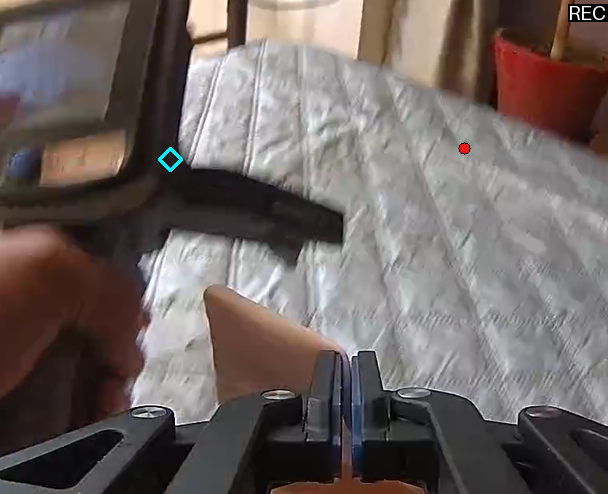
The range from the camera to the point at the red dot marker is 522 mm.
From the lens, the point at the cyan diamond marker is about 175 mm away.
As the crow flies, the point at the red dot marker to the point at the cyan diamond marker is 398 mm.
